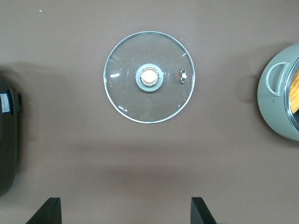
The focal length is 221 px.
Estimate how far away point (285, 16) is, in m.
0.552
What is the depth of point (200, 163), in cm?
60.4
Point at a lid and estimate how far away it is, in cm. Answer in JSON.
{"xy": [149, 76], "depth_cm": 55.4}
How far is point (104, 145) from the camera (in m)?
0.608
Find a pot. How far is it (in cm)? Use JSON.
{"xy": [275, 102], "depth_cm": 50.7}
